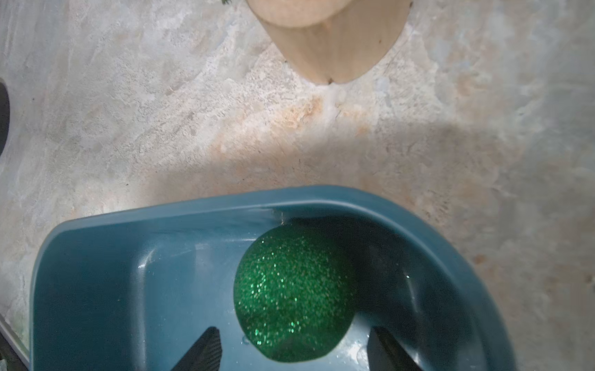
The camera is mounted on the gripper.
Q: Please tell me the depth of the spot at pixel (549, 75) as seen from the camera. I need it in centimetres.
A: 10.8
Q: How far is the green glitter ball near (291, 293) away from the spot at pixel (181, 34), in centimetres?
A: 21.9
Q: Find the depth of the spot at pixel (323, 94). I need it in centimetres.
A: 14.9
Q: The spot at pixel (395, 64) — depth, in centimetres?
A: 13.4
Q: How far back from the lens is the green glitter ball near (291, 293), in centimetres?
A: 9.5
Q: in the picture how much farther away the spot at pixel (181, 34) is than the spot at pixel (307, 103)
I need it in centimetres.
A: 5.3
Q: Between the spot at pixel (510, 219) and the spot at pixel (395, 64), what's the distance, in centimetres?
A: 9.2
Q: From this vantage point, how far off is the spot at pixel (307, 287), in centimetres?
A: 9.6
